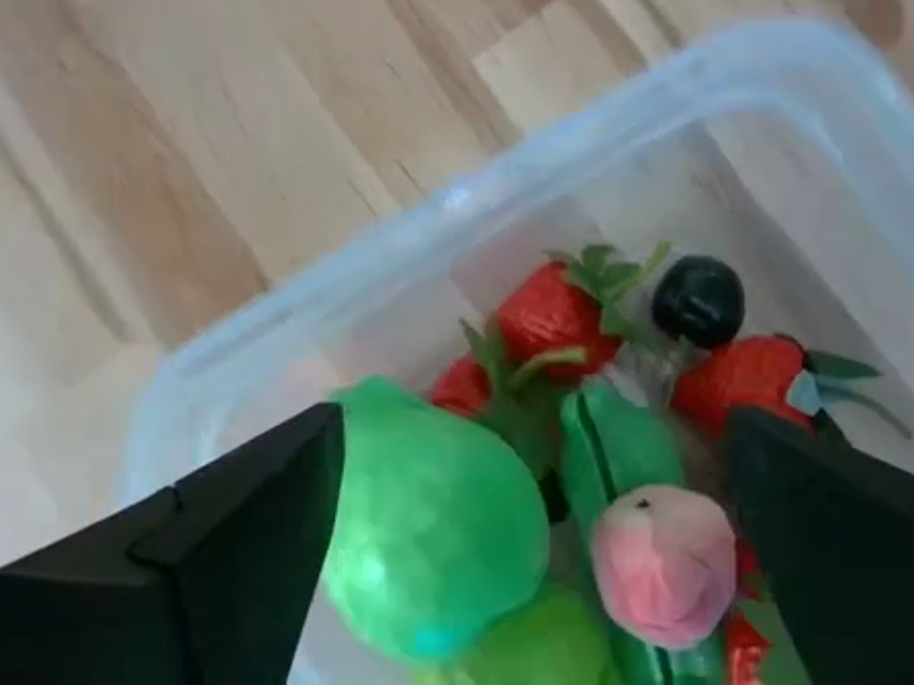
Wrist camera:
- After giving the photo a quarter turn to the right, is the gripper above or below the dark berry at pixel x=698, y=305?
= above
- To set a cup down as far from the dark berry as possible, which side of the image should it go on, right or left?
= left
